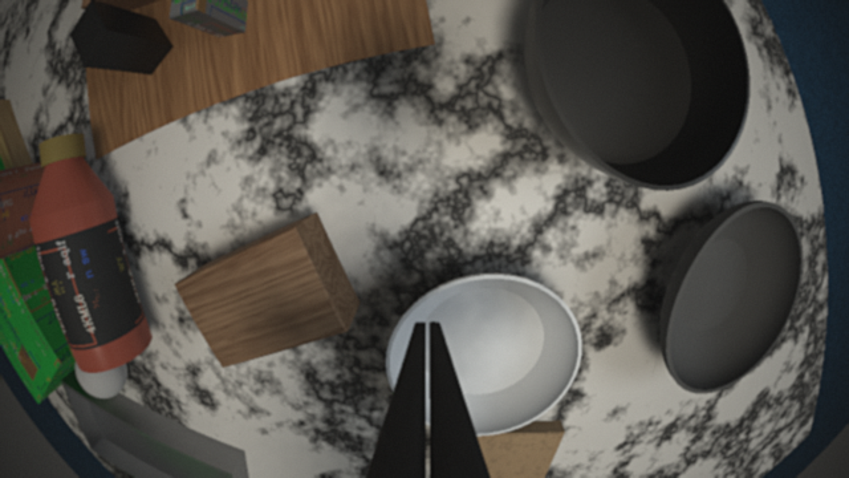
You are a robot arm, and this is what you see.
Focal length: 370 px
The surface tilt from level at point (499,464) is 0 deg.
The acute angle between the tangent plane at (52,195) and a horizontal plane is 44 deg.
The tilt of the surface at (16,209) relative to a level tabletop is 90 deg.
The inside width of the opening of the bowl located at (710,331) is 105mm.
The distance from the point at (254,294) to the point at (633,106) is 188mm.
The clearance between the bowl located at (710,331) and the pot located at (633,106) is 29mm.
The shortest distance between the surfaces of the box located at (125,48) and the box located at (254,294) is 109mm.
